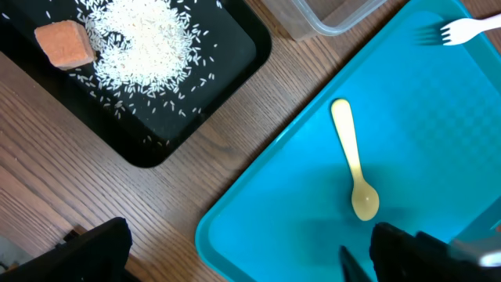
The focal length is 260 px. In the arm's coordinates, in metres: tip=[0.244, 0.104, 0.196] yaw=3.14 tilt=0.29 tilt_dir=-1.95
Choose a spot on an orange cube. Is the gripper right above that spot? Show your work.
Orange cube: at (61, 36)
Spot straight below the gripper: (231, 138)
Gap right in the picture ≈ -0.157 m
Gap up in the picture ≈ 0.103 m
Picture right, in the arm's axes = (cos(yaw), sin(yaw)) = (cos(3.14), sin(3.14)) = (-1.000, 0.002)
Picture up, in the arm's axes = (-sin(yaw), cos(yaw)) = (-0.002, -1.000)
Move = gap right × picture right + gap up × picture up = -0.157 × (-1.000, 0.002) + 0.103 × (-0.002, -1.000) = (0.157, -0.103) m
New position = tip + move = (0.244, 0.104) + (0.157, -0.103) = (0.401, 0.001) m
Length of the move = √(0.157² + (-0.103)²) = 0.188 m
Lined up (within 0.02 m)? 0.188 ≥ 0.02, so no
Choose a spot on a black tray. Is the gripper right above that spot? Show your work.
Black tray: at (239, 32)
Spot straight below the gripper: (231, 138)
Gap right in the picture ≈ 0.009 m
Gap up in the picture ≈ 0.116 m
Picture right, in the arm's axes = (cos(yaw), sin(yaw)) = (cos(3.14), sin(3.14)) = (-1.000, 0.002)
Picture up, in the arm's axes = (-sin(yaw), cos(yaw)) = (-0.002, -1.000)
Move = gap right × picture right + gap up × picture up = 0.009 × (-1.000, 0.002) + 0.116 × (-0.002, -1.000) = (-0.009, -0.116) m
New position = tip + move = (0.244, 0.104) + (-0.009, -0.116) = (0.235, -0.012) m
Length of the move = √((-0.009)² + (-0.116)²) = 0.116 m
Lined up (within 0.02 m)? 0.116 ≥ 0.02, so no
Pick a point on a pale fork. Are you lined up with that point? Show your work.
Pale fork: at (463, 28)
Spot straight below the gripper: (231, 138)
Gap right in the picture ≈ 0.249 m
Gap up in the picture ≈ 0.122 m
Picture right, in the arm's axes = (cos(yaw), sin(yaw)) = (cos(3.14), sin(3.14)) = (-1.000, 0.002)
Picture up, in the arm's axes = (-sin(yaw), cos(yaw)) = (-0.002, -1.000)
Move = gap right × picture right + gap up × picture up = 0.249 × (-1.000, 0.002) + 0.122 × (-0.002, -1.000) = (-0.249, -0.122) m
New position = tip + move = (0.244, 0.104) + (-0.249, -0.122) = (-0.005, -0.018) m
Length of the move = √((-0.249)² + (-0.122)²) = 0.277 m
Lined up (within 0.02 m)? 0.277 ≥ 0.02, so no
